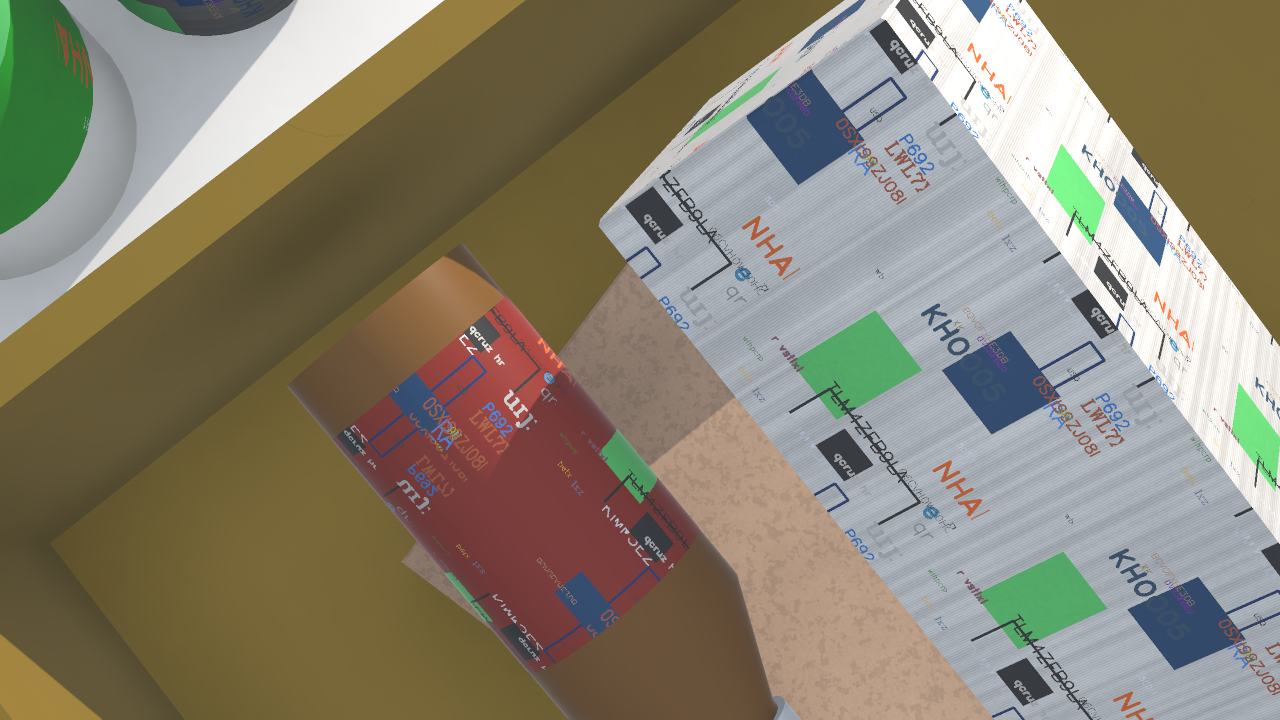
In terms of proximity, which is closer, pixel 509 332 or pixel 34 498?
pixel 509 332

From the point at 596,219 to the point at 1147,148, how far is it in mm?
147

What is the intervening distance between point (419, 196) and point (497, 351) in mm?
67

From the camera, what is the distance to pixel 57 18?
0.43m

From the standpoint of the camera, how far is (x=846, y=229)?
12.83 inches

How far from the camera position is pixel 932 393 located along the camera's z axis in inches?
13.19

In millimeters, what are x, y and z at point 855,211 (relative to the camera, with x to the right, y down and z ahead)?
(38, -26, 324)

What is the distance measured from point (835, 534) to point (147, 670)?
0.18 m

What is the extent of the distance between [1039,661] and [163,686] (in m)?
0.23

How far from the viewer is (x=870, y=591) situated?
440mm

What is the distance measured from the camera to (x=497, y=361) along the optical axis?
389 mm

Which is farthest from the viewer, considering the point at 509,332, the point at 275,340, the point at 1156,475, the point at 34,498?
the point at 275,340

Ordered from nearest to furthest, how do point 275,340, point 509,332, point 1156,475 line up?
point 1156,475, point 509,332, point 275,340

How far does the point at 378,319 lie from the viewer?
0.38 metres

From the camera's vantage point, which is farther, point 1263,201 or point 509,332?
point 1263,201

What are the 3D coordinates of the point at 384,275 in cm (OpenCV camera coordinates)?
(-6.6, -2.2, 48.1)

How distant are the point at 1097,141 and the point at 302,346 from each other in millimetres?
220

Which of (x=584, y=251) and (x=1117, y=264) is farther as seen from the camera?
(x=584, y=251)

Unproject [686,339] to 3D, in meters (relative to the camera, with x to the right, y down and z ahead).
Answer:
(0.011, -0.005, 0.449)

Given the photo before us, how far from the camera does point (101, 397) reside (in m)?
0.40

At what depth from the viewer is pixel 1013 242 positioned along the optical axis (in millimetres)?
317

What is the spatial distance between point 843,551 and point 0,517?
0.20 metres

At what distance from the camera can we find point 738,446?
44.5cm
